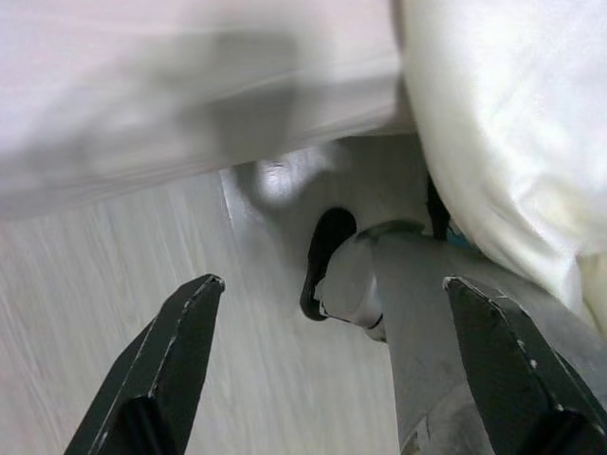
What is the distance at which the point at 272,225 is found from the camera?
622 millimetres

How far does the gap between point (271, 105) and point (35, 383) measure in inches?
27.49

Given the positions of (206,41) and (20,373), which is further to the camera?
(20,373)

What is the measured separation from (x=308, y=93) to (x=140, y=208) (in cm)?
48.4

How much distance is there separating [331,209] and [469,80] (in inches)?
18.77

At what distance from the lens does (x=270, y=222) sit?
620 millimetres

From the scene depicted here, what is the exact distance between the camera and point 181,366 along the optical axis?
0.259ft

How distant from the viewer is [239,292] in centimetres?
63.6

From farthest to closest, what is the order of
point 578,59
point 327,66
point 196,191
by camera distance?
1. point 196,191
2. point 327,66
3. point 578,59

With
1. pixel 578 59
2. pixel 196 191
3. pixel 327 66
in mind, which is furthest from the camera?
pixel 196 191

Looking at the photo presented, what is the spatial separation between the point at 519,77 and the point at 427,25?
40 mm

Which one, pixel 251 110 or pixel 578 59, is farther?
pixel 251 110

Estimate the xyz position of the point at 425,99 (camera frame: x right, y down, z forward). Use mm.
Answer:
(50, -52, 160)

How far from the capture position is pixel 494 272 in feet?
0.64

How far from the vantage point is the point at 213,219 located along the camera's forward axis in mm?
608

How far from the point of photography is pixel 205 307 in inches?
3.81

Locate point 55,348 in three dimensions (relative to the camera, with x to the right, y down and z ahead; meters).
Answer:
(-0.407, 0.203, 0.625)

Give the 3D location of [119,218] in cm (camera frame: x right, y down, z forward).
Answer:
(-28.8, -0.9, 59.5)

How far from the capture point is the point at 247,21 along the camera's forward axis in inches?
6.58

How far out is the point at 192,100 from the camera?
176 millimetres

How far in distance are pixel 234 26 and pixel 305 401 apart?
65.5 cm

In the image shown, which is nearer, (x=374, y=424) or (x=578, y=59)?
(x=578, y=59)

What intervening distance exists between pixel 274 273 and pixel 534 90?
52.7 cm
